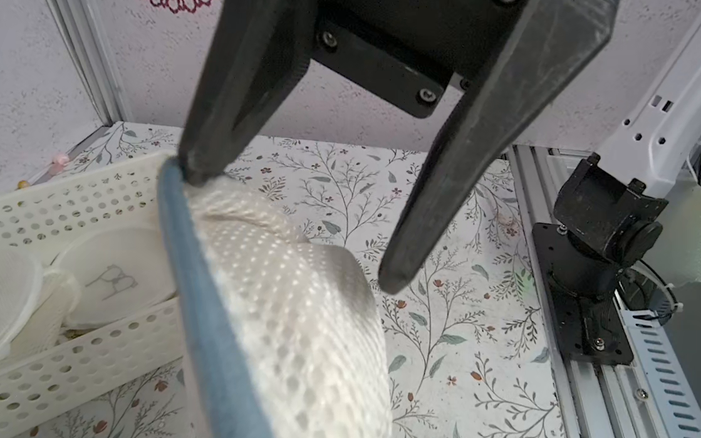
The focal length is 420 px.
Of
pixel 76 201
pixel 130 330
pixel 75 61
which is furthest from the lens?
pixel 75 61

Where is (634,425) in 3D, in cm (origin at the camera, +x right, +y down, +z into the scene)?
(25.9, 17.7, 36.3)

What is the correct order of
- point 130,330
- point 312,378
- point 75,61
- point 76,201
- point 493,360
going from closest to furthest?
point 312,378, point 130,330, point 493,360, point 76,201, point 75,61

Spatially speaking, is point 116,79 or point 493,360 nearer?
point 493,360

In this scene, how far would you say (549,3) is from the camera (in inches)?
3.65

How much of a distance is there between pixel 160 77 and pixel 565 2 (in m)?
0.82

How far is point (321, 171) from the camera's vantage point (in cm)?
66.2

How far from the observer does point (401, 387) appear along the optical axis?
1.287ft

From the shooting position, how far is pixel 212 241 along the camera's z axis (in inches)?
3.55

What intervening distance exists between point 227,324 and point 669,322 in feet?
1.76

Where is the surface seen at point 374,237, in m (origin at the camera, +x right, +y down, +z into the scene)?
(0.031, 0.025, 0.548)

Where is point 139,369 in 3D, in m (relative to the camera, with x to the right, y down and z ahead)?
(-0.198, 0.134, 0.400)

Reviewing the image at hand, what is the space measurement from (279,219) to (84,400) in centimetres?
38.3

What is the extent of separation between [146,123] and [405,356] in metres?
0.69

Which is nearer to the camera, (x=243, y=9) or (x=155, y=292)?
(x=243, y=9)

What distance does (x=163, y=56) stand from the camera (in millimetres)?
761

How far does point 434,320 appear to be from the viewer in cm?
45.0

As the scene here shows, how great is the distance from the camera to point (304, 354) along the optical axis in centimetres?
7.5

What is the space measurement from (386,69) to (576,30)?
60 millimetres

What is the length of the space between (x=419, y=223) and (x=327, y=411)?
5.1 cm

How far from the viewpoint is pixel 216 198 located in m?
0.11

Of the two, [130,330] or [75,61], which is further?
[75,61]

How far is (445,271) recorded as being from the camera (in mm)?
504
